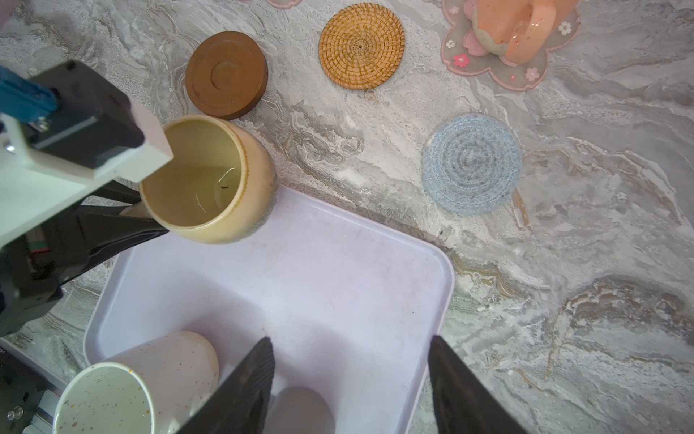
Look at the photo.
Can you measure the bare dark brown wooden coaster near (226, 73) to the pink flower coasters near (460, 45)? That's roughly 29.7 cm.
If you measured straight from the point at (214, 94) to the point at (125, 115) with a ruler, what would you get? Roughly 23.3 cm.
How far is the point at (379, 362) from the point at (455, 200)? I'd say 18.4 cm.
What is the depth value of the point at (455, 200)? Approximately 27.2 cm.
